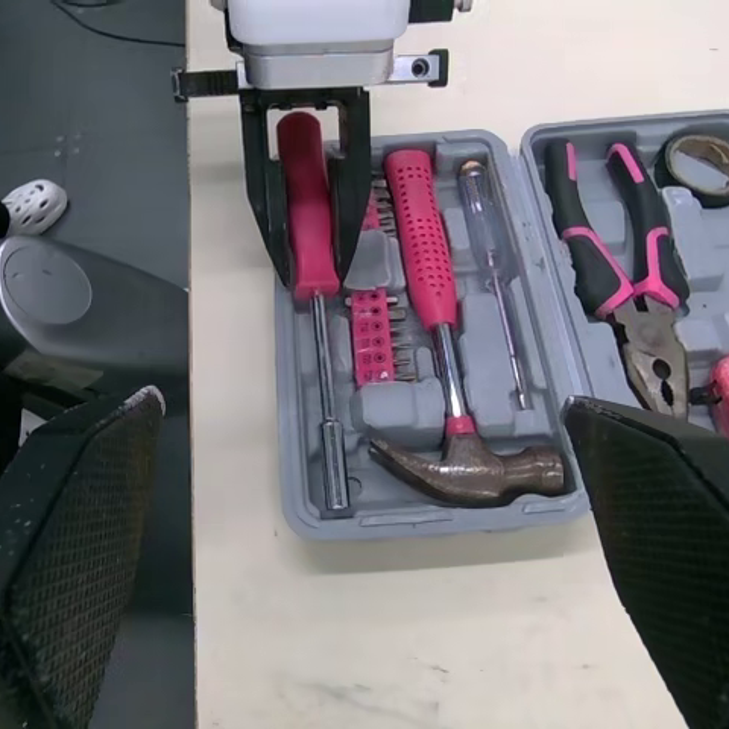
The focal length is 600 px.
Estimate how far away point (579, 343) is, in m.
0.25
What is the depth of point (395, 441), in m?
0.24
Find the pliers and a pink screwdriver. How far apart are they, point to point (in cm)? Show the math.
Pliers: pixel (640, 310), depth ~ 26.0 cm
Pink screwdriver: pixel (298, 129), depth ~ 25.1 cm
Offset in the image plane ~ 16.8 cm
Depth offset = 26.0 - 25.1 = 0.9 cm
Distance = sqrt(offset in the image plane**2 + depth offset**2) = sqrt(16.8**2 + 0.9**2) = 16.8 cm
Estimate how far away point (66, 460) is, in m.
0.07
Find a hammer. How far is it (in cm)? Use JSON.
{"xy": [470, 477], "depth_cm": 22.6}
